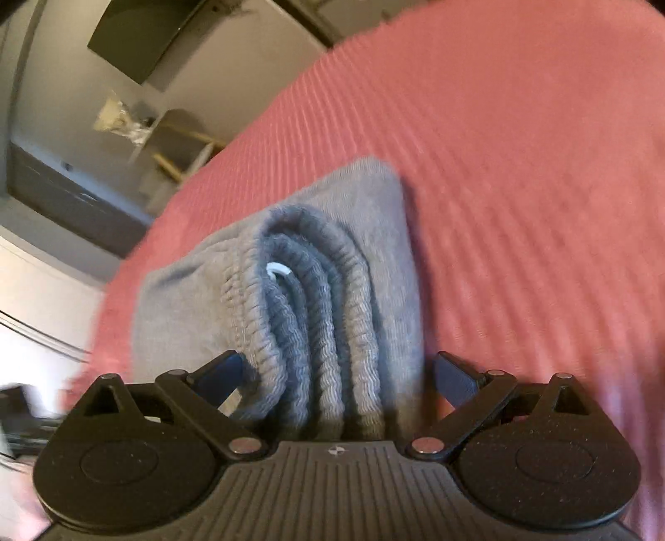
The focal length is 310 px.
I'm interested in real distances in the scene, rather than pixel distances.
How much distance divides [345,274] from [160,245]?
0.56 metres

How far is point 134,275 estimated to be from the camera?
0.65 m

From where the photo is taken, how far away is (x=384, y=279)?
0.14 m

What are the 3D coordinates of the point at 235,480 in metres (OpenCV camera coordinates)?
(-0.020, 0.038, 0.047)

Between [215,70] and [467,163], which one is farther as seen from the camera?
[215,70]

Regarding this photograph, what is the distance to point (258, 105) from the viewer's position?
1709mm

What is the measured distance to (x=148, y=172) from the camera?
1.97 m

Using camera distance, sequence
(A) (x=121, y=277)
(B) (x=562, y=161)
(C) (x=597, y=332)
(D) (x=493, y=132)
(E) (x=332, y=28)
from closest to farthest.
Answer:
(C) (x=597, y=332)
(B) (x=562, y=161)
(D) (x=493, y=132)
(A) (x=121, y=277)
(E) (x=332, y=28)

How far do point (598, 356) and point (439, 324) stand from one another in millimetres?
77

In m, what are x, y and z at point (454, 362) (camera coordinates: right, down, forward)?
(0.043, 0.031, 0.108)

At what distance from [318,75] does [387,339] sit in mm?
425

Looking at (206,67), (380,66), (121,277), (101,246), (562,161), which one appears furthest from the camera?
(101,246)

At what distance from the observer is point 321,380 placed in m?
0.12

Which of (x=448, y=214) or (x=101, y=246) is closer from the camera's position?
(x=448, y=214)

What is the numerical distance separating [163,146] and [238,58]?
2.944 ft

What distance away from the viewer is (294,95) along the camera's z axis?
1.368 feet

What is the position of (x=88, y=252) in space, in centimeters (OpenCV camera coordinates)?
(-296.8, -30.5, 278.2)

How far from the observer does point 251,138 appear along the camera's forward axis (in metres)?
0.45

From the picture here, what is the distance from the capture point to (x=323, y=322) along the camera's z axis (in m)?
0.13

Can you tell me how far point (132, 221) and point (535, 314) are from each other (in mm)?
3396

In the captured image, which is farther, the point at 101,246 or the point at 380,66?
the point at 101,246

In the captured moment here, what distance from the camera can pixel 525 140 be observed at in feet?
0.47

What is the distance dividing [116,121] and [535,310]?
2.19 meters
